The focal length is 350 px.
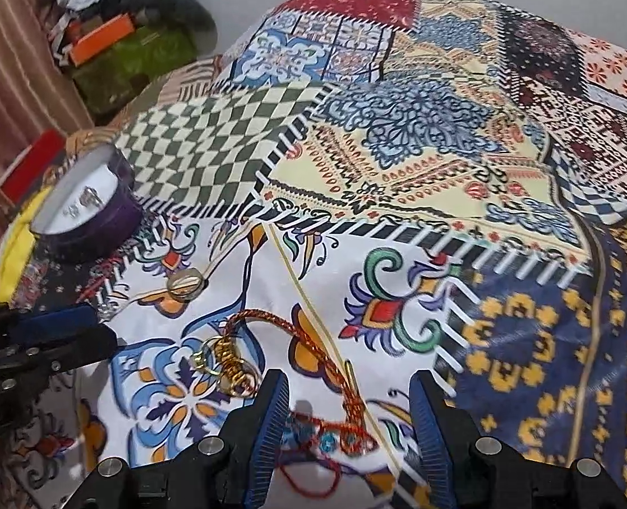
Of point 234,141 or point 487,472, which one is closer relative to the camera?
point 487,472

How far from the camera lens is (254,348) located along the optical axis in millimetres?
150

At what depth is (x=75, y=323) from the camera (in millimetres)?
145

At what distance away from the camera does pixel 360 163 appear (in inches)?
7.46

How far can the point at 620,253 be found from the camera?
0.408 ft

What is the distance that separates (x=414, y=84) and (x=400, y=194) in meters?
0.114

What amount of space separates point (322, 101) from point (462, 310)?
154 millimetres

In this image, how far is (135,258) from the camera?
0.674ft

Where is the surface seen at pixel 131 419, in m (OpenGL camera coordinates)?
(-0.089, -0.075, -0.136)

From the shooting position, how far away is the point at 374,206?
163mm

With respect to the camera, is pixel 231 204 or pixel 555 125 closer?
pixel 231 204

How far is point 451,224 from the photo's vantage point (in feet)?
0.466

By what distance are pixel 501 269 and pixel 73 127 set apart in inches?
72.99

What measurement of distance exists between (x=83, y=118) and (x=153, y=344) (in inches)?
68.72

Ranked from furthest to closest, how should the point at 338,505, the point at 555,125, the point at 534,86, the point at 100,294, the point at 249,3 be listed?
the point at 249,3
the point at 534,86
the point at 555,125
the point at 100,294
the point at 338,505

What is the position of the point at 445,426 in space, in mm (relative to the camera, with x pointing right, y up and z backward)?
(34, -45, -78)

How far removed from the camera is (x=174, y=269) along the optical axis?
19.5 cm

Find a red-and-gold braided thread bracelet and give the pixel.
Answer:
[300, 333]
